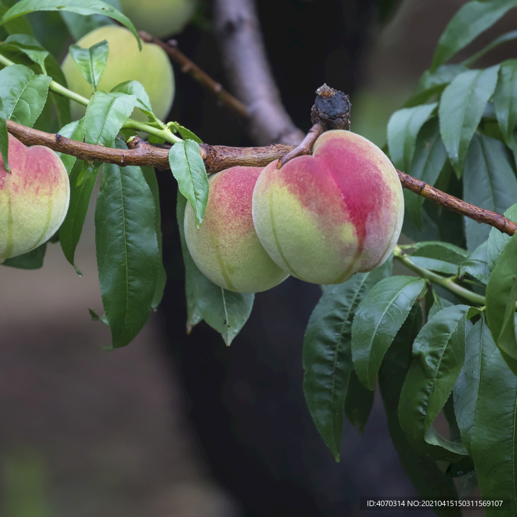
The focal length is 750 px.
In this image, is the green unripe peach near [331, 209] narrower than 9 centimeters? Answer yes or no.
yes
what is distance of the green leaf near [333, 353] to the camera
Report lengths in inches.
15.8 inches, roughly.
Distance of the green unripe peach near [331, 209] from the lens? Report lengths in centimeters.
It's 30.7 centimeters away.
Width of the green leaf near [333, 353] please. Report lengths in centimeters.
That'd be about 2.7 centimeters.
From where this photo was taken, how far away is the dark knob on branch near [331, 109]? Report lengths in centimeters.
Close to 33.0 centimeters.
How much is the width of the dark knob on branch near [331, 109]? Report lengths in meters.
About 0.018 meters.
